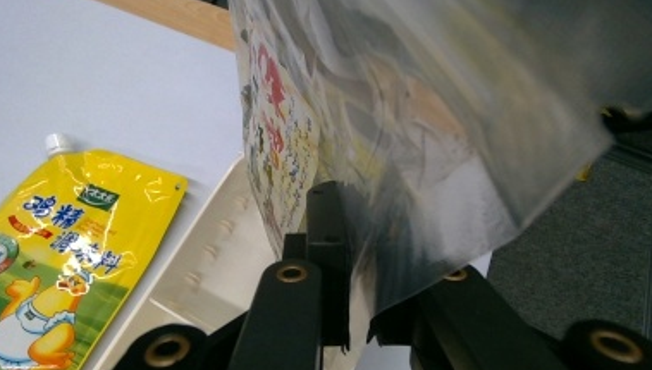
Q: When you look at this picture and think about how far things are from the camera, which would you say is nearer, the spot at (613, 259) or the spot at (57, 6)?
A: Should be the spot at (57, 6).
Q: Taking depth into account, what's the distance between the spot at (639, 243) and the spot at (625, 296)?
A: My estimate is 18.1 centimetres.
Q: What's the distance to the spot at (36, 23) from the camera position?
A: Estimated at 42.7 centimetres.
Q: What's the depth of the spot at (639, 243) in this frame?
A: About 109.8 centimetres from the camera.
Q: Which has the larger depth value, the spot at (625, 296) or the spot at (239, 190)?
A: The spot at (625, 296) is the more distant one.
